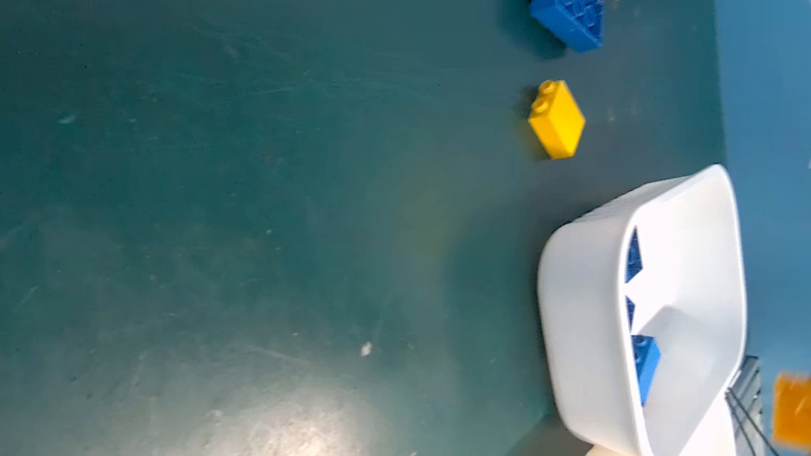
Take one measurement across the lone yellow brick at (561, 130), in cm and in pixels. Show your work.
Physical span ≈ 4.8 cm
Edges: (539, 88), (574, 154)
Span in pixels = √((574 - 539)² + (154 - 88)²) = 75 px
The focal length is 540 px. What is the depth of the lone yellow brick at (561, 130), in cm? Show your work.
Distance from the camera = focal length × physical span / span in pixels = 540 × 4.8 / 75 = 34.6 cm
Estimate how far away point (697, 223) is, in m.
0.479
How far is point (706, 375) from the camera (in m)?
0.432
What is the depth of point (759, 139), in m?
0.694
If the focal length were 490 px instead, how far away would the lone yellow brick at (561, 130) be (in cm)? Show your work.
Distance from the camera = focal length × physical span / span in pixels = 490 × 4.8 / 75 = 31.4 cm
